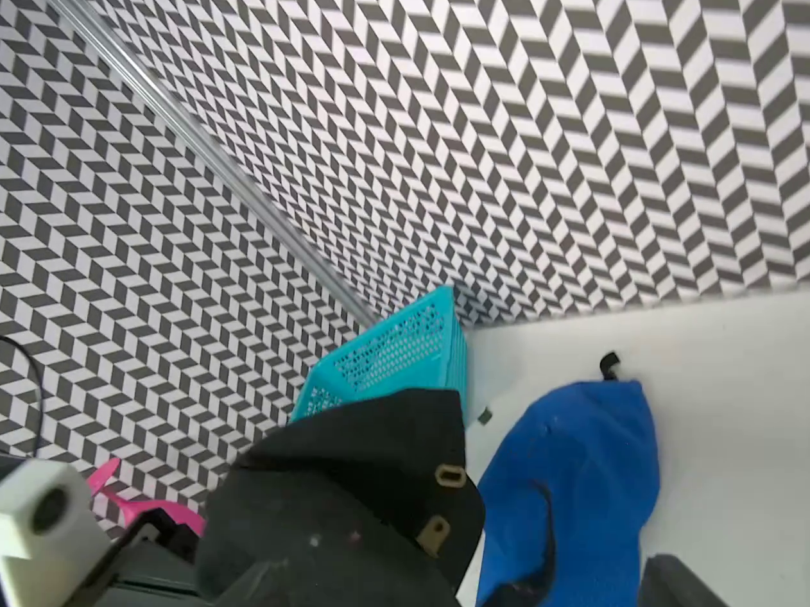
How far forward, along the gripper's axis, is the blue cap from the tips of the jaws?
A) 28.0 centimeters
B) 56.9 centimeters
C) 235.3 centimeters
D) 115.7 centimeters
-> A
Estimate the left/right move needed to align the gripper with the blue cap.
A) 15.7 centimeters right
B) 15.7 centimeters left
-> A
